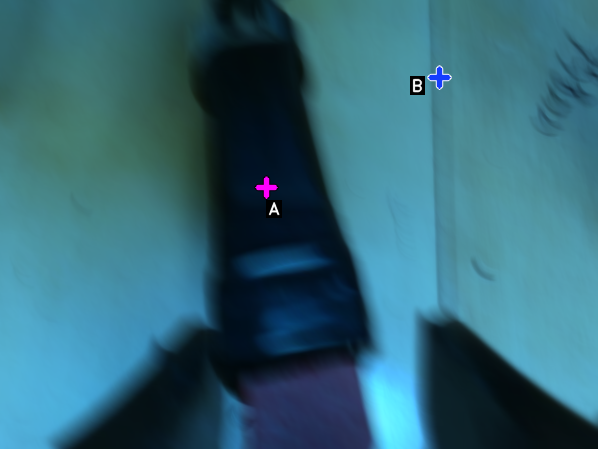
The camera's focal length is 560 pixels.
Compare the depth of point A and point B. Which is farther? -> Point B is more distant.
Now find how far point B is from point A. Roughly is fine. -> About 19 cm.
